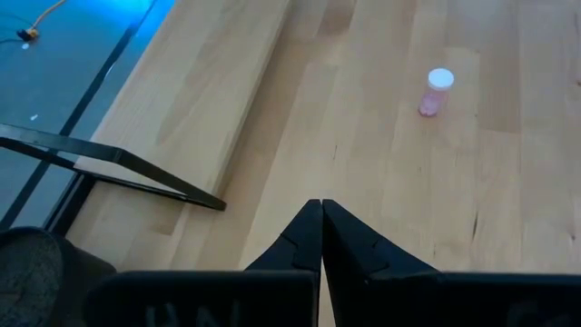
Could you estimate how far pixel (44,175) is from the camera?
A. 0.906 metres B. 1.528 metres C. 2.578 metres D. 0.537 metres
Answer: B.
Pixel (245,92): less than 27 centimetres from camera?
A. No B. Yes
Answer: A.
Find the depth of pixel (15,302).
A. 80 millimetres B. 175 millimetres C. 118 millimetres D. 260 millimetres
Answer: D.
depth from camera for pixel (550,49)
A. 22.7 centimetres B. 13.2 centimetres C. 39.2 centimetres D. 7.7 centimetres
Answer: C.
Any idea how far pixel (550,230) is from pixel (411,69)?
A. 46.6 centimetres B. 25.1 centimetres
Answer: B.
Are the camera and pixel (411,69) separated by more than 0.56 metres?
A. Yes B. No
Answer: B.
